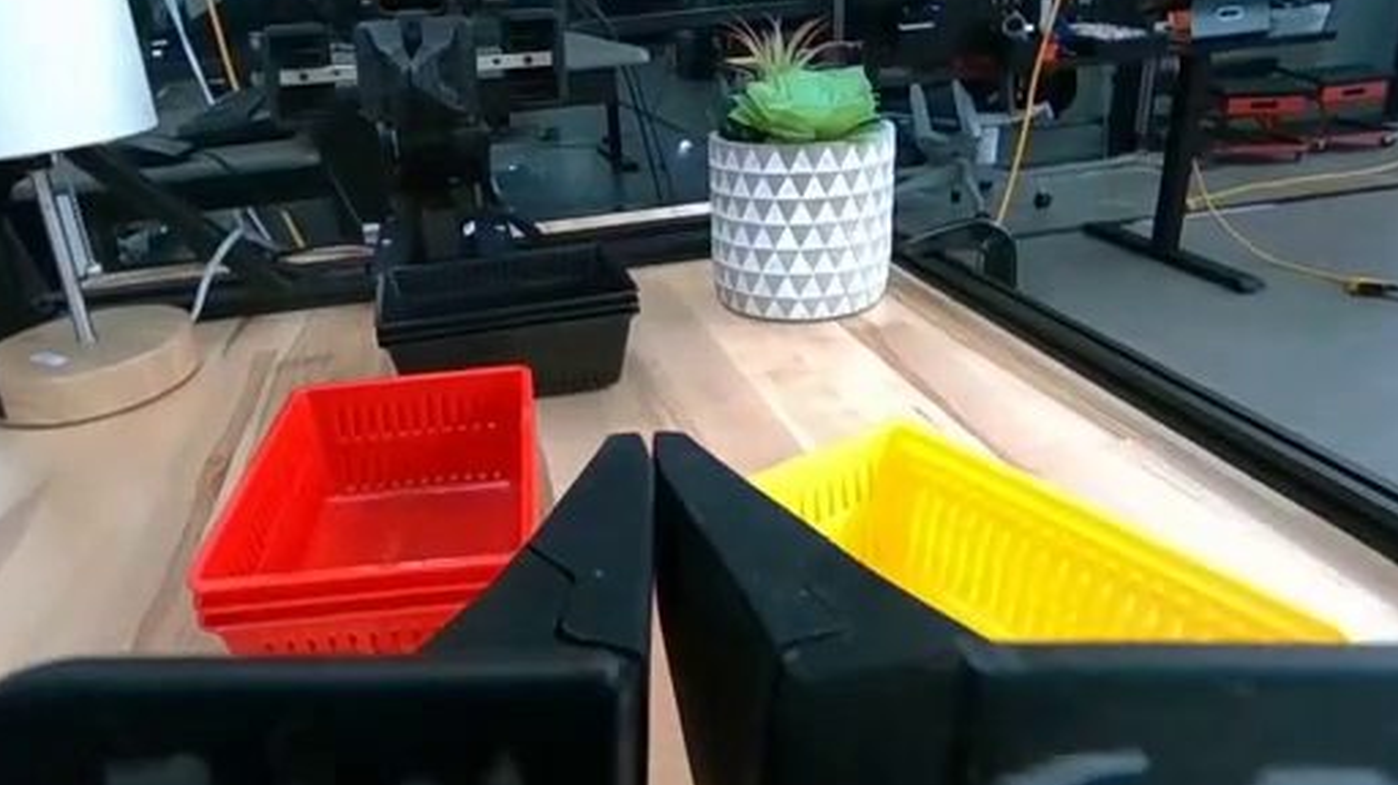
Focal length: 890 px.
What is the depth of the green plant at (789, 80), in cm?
60.5
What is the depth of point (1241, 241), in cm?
314.0
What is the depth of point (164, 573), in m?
0.41
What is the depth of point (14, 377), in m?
0.57
